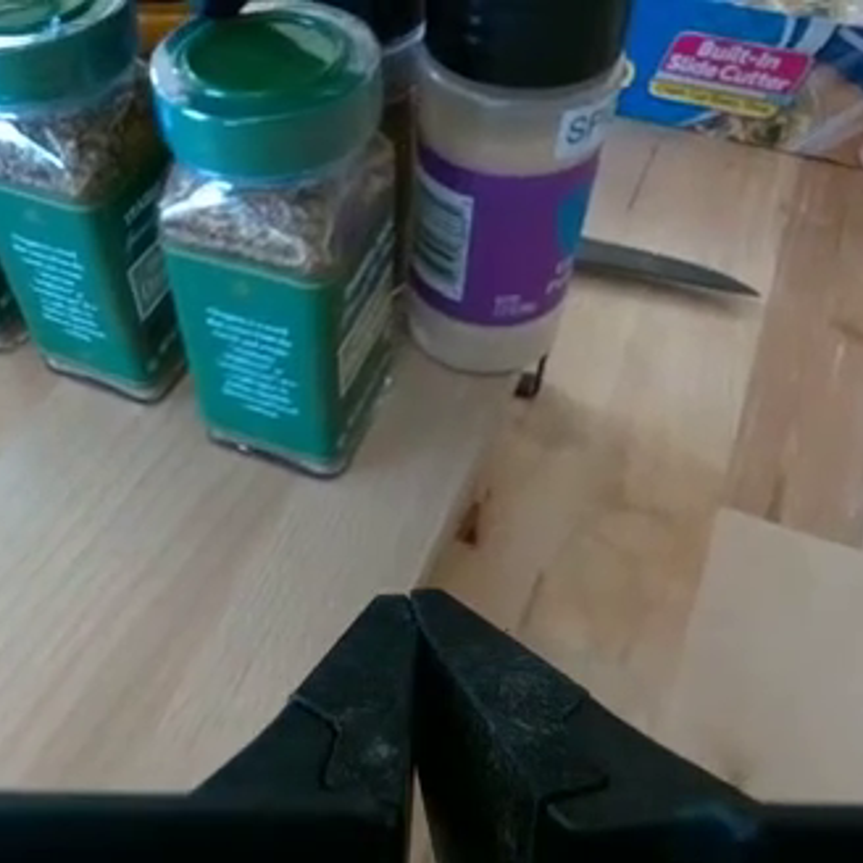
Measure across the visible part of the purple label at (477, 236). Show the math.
Actual size ≈ 4.1 cm
Endpoints: (417, 233), (577, 242)
Size in pixels = √((577 - 417)² + (242 - 233)²) = 160 px
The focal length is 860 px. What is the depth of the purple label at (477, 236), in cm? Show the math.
Depth = focal length × actual size / size in pixels = 860 × 4.1 / 160 = 22.0 cm
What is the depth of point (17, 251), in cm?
21.6
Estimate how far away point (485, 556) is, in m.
0.27
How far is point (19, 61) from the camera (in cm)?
17.0
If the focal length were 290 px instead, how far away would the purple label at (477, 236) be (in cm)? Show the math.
Depth = focal length × actual size / size in pixels = 290 × 4.1 / 160 = 7.4 cm
